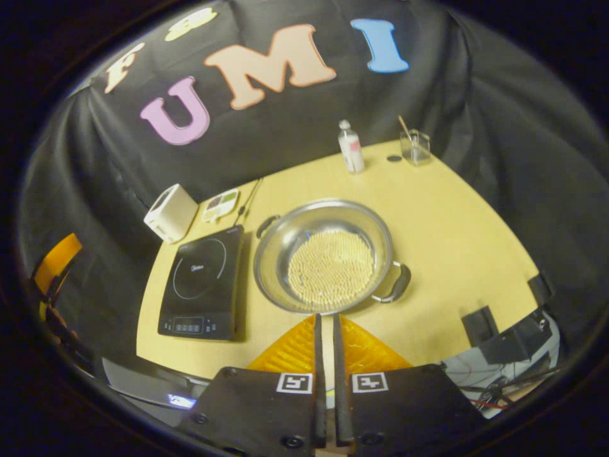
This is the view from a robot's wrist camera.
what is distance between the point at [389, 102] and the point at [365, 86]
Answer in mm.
It comes to 121 mm.

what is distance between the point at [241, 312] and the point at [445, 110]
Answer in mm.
It comes to 1115 mm.

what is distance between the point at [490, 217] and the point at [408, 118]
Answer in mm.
It comes to 566 mm.

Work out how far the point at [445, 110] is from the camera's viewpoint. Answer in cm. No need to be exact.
Approximately 59 cm.

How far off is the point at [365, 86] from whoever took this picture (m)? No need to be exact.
I'd say 0.54 m.

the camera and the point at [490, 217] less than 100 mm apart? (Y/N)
N

